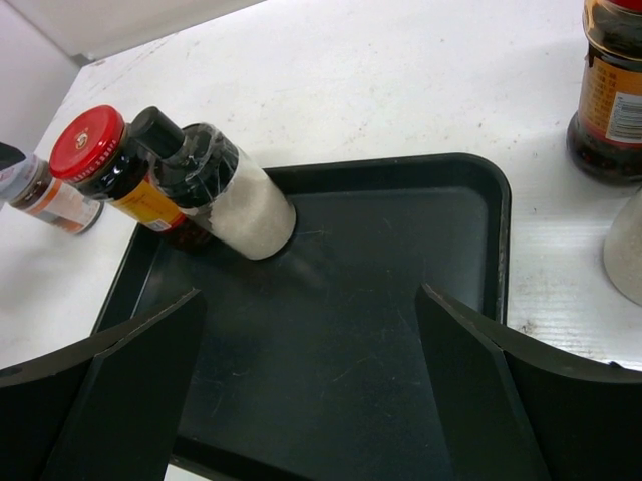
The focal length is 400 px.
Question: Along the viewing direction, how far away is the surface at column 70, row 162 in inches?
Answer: About 10.8 inches.

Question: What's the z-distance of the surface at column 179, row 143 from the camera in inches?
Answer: About 9.9 inches.

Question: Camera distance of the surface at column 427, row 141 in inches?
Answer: About 12.6 inches.

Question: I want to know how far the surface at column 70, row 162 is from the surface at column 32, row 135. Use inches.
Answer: About 22.8 inches.

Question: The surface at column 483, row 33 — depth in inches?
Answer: About 13.6 inches.

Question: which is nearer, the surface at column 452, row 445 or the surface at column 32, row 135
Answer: The surface at column 452, row 445.

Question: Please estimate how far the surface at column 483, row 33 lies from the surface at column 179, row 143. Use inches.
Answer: About 11.1 inches.

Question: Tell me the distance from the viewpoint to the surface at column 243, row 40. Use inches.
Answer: About 20.2 inches.

